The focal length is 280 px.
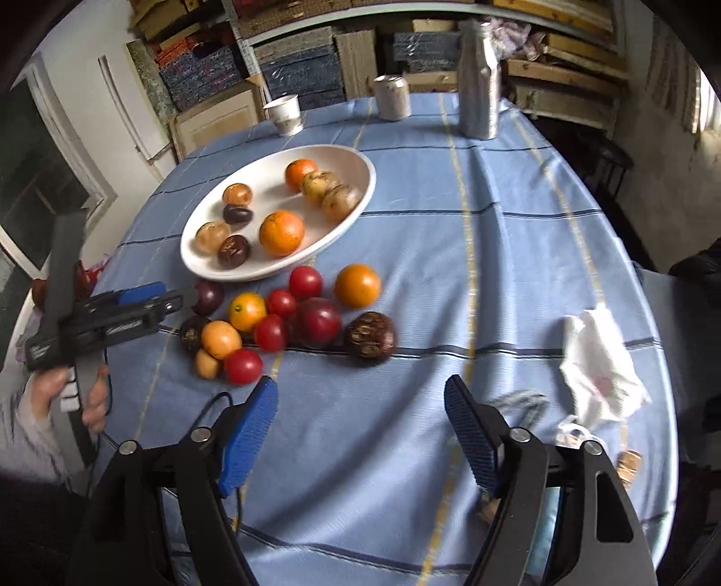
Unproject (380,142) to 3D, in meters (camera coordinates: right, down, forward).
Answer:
(0.029, -0.271, 0.398)

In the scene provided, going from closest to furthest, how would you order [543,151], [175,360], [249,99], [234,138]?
[175,360] → [543,151] → [234,138] → [249,99]

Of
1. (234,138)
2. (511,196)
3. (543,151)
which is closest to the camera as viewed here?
(511,196)

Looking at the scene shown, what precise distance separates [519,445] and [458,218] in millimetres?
256

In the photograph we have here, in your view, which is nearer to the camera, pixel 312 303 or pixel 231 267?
pixel 312 303

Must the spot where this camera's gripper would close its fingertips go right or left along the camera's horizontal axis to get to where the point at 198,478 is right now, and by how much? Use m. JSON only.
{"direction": "left", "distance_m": 0.045}

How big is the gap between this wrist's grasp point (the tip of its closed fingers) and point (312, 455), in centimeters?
9.4

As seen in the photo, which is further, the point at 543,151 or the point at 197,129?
the point at 197,129

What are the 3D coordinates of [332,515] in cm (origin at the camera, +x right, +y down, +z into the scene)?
(-2.0, 14.0, 14.7)

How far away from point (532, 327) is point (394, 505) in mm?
172

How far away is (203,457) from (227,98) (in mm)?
1585

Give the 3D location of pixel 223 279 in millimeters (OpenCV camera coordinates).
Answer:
(-131, -27, 238)

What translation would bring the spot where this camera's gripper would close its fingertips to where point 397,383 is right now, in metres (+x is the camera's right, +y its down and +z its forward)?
(0.024, 0.020, 0.069)

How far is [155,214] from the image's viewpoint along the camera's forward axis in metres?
0.446

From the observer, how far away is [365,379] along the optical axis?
0.670 ft

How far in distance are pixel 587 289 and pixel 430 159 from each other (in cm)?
27.1

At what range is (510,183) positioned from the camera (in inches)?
11.62

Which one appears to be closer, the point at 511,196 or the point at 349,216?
the point at 349,216

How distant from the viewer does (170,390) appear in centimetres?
22.8

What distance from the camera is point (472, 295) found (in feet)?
0.733

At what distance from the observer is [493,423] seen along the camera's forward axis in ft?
0.258

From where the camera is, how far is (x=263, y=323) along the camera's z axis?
0.216 m

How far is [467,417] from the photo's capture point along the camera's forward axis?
8.8 centimetres

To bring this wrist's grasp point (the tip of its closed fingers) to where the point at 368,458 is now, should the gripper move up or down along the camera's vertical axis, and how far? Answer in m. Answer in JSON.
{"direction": "down", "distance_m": 0.064}

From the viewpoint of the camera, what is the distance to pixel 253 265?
27.8 centimetres

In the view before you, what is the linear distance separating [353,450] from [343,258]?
0.584ft

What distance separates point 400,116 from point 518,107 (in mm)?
984
